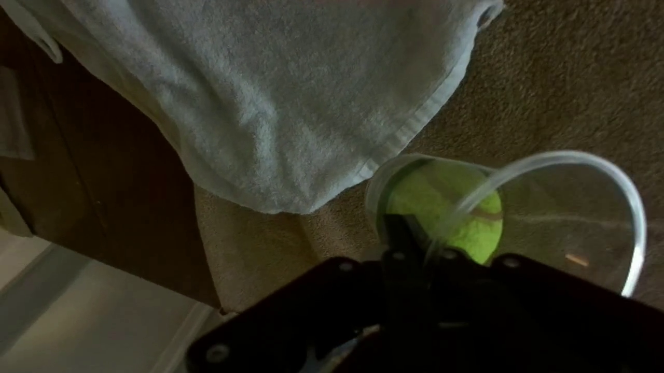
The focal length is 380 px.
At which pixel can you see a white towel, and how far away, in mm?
(312, 103), 334 mm

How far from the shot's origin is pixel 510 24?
0.853 feet

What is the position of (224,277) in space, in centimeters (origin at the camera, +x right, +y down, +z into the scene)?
(-16.9, 13.6, 58.5)

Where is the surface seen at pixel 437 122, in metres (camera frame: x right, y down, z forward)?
(0.087, -0.057, 0.324)

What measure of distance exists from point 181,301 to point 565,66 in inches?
85.11

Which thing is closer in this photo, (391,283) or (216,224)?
(391,283)

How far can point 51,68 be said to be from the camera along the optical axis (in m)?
0.431

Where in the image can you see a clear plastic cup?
[637, 206]

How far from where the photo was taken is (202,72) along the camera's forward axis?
0.336 meters

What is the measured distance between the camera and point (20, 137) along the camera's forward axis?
0.532m

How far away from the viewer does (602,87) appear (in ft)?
0.885

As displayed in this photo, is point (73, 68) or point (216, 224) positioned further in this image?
point (216, 224)

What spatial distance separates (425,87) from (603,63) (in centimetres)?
11.9

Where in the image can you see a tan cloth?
(559,82)

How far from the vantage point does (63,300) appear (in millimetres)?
2029

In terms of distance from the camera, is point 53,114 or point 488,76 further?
point 53,114

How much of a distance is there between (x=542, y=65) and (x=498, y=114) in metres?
0.047

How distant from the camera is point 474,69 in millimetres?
286

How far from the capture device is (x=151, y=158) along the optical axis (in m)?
0.485

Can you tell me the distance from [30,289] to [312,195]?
229.2 centimetres

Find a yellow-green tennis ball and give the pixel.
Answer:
(451,197)
